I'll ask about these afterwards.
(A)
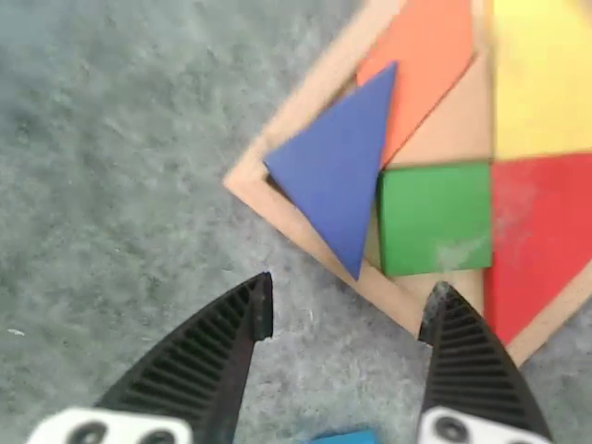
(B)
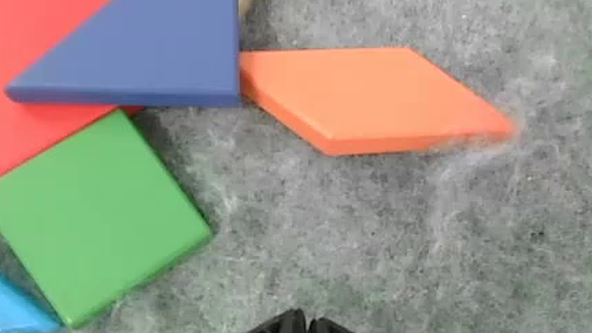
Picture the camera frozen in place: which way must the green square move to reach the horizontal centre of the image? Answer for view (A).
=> Left.
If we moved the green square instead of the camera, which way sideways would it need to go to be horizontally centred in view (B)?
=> Right.
